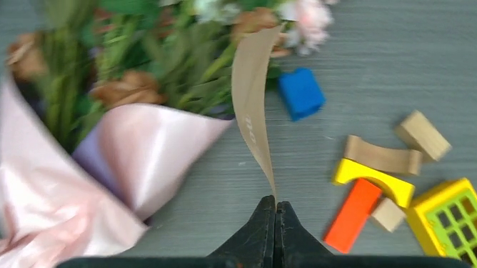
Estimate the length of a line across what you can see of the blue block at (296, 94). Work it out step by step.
True size ≈ 3.7 cm
Edges: (284, 100), (317, 85)
Size in pixels = √((317 - 284)² + (100 - 85)²) = 36 px
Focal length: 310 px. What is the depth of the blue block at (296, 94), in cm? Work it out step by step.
Depth = focal length × true size / size in pixels = 310 × 3.7 / 36 = 31.9 cm
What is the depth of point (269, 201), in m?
0.137
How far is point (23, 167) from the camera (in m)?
0.228
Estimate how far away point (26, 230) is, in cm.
24.4
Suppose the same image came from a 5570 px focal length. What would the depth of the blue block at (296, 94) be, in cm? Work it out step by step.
Depth = focal length × true size / size in pixels = 5570 × 3.7 / 36 = 572.5 cm
